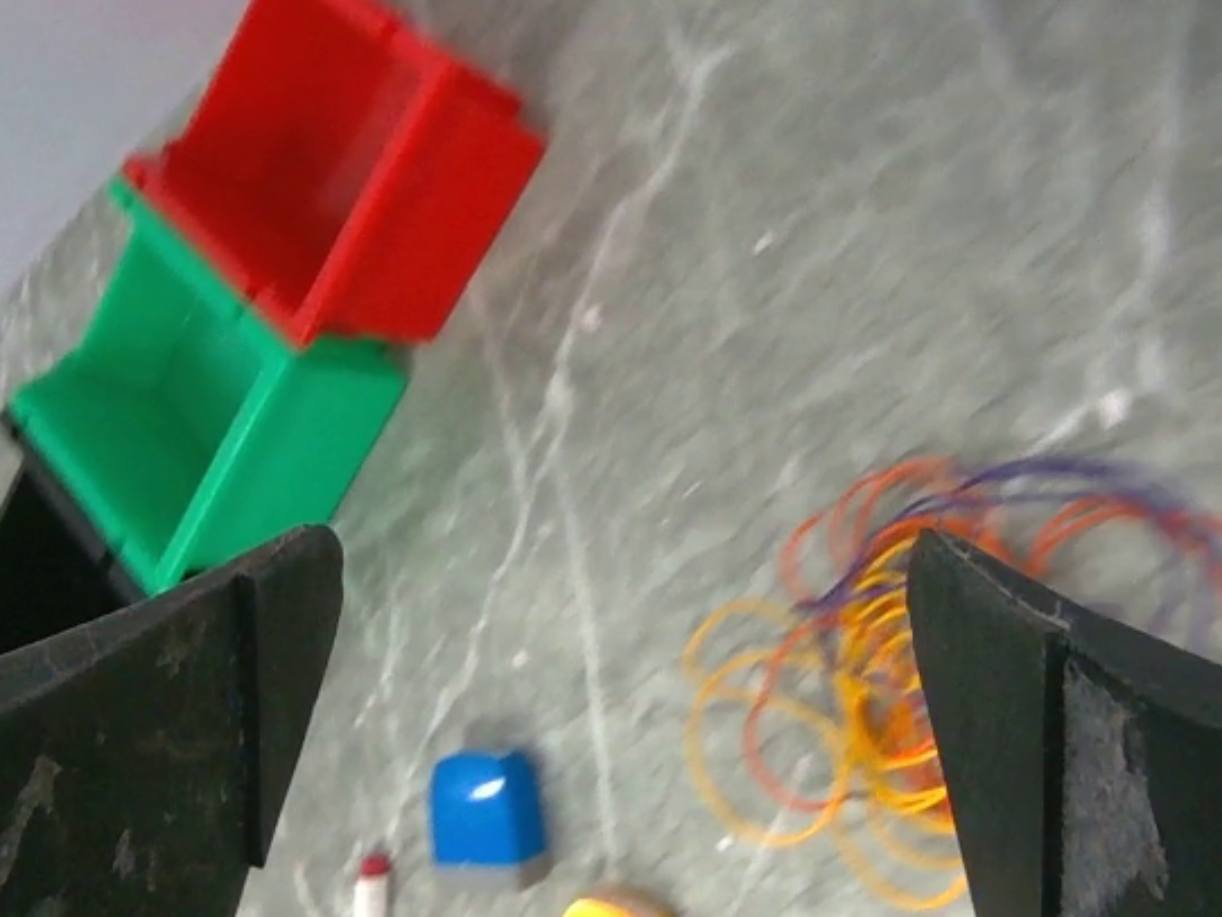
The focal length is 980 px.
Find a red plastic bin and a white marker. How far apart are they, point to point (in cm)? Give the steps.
Red plastic bin: at (351, 98), depth ≈ 46.7 cm
White marker: at (371, 879), depth ≈ 41.9 cm
Offset in the image plane ≈ 35.3 cm
Depth offset = 46.7 - 41.9 = 4.8 cm
Distance = √(offset in the image plane² + depth offset²) = √(35.3² + 4.8²) = 35.6 cm
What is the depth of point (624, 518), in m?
0.383
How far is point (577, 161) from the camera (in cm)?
40.5
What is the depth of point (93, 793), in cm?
8.5
